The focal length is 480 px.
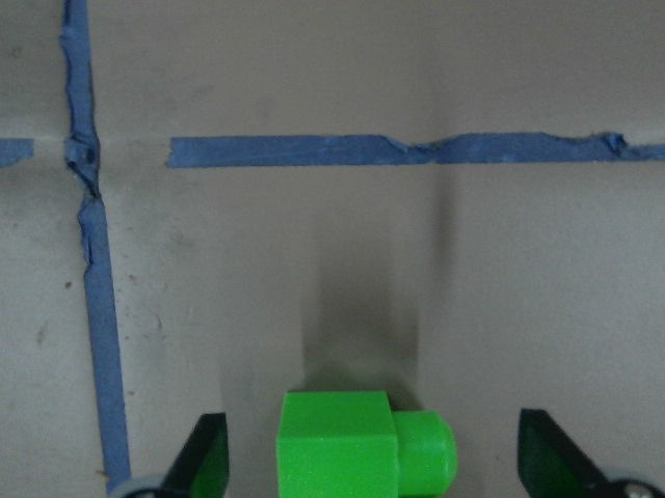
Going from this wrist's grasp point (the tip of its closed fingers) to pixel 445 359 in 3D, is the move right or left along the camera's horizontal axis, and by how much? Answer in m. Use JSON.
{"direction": "right", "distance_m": 0.029}

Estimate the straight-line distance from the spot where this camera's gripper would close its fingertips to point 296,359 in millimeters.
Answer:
35

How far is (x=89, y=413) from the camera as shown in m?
0.18

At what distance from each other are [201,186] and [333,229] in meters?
0.05

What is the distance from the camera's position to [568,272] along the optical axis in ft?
0.56

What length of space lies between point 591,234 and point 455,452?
0.291ft

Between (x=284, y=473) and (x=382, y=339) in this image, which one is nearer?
(x=284, y=473)

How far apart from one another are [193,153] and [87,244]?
50 mm

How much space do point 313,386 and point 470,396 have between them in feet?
0.19

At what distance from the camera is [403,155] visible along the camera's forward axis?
0.538ft

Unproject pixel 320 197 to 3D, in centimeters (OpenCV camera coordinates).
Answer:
(-0.5, -1.8, 16.6)

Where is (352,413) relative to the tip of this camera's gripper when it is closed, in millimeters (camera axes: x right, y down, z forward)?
(-6, -2, 3)

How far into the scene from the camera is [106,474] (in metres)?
0.18

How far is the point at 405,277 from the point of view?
172 mm

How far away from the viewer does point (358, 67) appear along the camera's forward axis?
15.9cm

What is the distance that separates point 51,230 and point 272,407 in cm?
10.1

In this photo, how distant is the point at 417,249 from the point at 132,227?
100 millimetres

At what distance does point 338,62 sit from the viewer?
15.9cm

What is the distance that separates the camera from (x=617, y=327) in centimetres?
17.5

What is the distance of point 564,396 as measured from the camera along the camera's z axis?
0.591 ft

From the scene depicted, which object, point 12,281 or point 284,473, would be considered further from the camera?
point 12,281

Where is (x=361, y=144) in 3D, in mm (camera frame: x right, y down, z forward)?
(9, -35, 163)

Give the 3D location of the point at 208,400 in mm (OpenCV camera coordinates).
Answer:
(-47, 57, 180)

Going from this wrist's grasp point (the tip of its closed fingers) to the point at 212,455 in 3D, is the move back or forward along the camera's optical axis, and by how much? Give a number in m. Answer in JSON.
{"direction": "back", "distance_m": 0.032}
